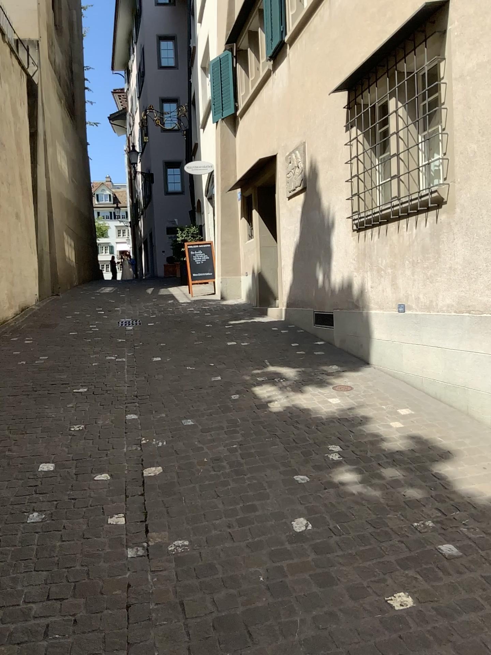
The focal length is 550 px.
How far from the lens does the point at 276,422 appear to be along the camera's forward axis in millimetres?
4086

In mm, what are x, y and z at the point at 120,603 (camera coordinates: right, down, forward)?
(-508, 1119, 2197)

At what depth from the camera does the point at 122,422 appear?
4164 mm

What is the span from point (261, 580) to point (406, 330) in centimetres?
306

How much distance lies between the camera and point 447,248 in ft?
13.8

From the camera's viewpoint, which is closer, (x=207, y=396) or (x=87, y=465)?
(x=87, y=465)

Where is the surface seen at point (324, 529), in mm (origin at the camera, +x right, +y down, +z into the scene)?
(380, 991, 2654)

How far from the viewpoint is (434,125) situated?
4449mm

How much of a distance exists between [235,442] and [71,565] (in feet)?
4.97

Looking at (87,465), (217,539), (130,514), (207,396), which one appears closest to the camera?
(217,539)

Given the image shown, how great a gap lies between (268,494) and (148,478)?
0.74 meters

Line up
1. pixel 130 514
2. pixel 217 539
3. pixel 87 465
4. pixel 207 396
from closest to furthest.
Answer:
1. pixel 217 539
2. pixel 130 514
3. pixel 87 465
4. pixel 207 396

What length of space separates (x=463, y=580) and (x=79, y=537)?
5.73 ft

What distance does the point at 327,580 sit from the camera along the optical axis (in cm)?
228

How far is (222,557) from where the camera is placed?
247 centimetres

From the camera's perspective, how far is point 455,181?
13.3 feet

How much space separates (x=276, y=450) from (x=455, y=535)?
1.31 m

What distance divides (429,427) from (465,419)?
31 centimetres

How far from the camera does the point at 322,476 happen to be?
3207 mm

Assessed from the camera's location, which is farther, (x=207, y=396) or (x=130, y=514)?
(x=207, y=396)

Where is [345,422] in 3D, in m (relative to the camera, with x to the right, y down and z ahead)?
(0.72, 0.71, 4.00)

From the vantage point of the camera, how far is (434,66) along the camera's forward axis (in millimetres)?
4453
